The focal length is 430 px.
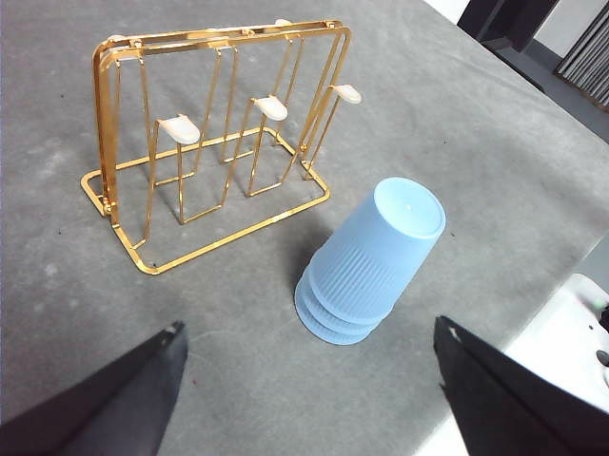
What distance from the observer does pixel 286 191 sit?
49.4 cm

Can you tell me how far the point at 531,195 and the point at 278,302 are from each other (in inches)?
17.69

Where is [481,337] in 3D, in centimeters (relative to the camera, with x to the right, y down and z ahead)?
(17.7, 11.4, 45.0)

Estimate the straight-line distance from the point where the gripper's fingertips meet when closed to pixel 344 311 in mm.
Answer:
239

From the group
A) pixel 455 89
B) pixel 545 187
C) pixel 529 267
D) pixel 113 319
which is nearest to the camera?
pixel 113 319

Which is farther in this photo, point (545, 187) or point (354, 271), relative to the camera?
point (545, 187)

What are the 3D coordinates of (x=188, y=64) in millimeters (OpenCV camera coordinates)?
(-164, -221, 581)

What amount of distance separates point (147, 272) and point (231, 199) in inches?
4.81

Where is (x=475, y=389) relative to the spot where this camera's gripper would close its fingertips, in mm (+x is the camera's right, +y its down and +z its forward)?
(35, 6, -27)

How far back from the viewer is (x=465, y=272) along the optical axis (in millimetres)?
503

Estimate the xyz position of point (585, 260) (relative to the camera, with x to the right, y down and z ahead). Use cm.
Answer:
(37.2, 4.4, 59.0)

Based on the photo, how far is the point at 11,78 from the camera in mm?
466

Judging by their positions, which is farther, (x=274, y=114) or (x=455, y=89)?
(x=455, y=89)

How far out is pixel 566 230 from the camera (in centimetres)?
61.9

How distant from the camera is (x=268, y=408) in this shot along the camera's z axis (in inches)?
13.44

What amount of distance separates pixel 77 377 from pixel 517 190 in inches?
23.60

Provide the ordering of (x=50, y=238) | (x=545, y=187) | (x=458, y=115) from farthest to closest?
(x=458, y=115) > (x=545, y=187) > (x=50, y=238)

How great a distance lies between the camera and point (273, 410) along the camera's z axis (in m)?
0.342

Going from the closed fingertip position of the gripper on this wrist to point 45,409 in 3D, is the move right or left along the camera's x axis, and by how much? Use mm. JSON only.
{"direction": "left", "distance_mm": 49}

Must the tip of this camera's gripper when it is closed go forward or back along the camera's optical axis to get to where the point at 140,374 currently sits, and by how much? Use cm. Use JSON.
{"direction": "back", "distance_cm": 2.9}

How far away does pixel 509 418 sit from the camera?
0.083 m

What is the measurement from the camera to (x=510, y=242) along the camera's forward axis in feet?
1.847

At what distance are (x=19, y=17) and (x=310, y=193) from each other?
1.388 ft

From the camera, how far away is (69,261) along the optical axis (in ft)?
1.192

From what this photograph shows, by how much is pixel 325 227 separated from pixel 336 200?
4.8cm

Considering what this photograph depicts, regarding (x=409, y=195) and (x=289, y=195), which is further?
(x=289, y=195)

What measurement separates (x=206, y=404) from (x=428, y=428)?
0.621 ft
